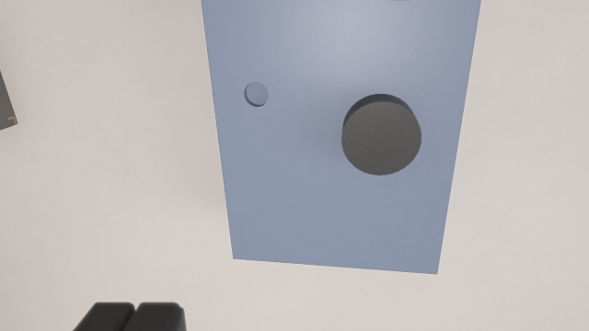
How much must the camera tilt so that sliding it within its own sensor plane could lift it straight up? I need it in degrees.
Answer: approx. 65 deg
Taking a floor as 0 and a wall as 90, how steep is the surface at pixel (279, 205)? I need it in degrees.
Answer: approx. 0 deg
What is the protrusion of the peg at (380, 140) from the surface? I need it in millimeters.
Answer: approx. 12 mm
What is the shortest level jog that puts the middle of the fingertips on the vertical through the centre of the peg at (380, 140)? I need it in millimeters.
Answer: approx. 59 mm
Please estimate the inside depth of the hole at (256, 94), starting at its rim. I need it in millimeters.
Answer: approx. 3 mm
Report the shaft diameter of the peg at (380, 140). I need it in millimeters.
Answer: approx. 28 mm
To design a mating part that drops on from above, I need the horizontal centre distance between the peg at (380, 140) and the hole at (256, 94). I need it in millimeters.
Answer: approx. 50 mm
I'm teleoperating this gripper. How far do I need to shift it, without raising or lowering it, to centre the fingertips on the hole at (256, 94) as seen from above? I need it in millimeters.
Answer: approx. 35 mm
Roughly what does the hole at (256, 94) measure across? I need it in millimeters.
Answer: approx. 10 mm
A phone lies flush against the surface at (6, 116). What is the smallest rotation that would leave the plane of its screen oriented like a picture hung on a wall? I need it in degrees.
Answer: approx. 0 deg
